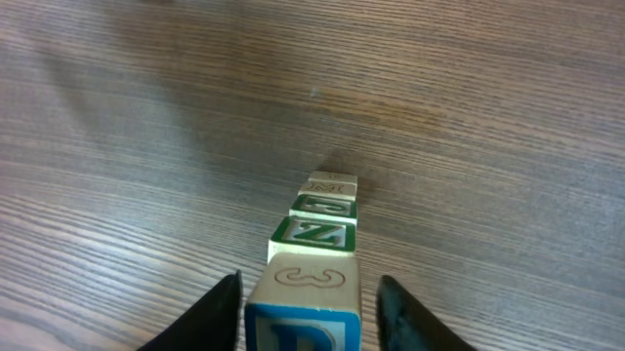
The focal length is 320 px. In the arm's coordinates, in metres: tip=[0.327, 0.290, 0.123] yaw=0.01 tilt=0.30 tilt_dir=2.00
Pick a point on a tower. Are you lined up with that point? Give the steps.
Tower: at (305, 255)
Where the gripper would land: (308, 291)
Offset right in the picture ≈ -0.003 m
Offset up in the picture ≈ 0.006 m
Picture right, in the arm's axes = (cos(yaw), sin(yaw)) = (cos(0.01), sin(0.01)) = (1.000, 0.010)
Picture up, in the arm's axes = (-sin(yaw), cos(yaw)) = (-0.010, 1.000)
Move = offset right · picture right + offset up · picture up = -0.003 · (1.000, 0.010) + 0.006 · (-0.010, 1.000) = (-0.003, 0.006) m
Goal = tip + move = (0.327, 0.290) + (-0.003, 0.006) = (0.324, 0.296) m
Length of the move = √((-0.003)² + 0.006²) = 0.007 m
Lined up (within 0.02 m)? 0.007 < 0.02, so yes
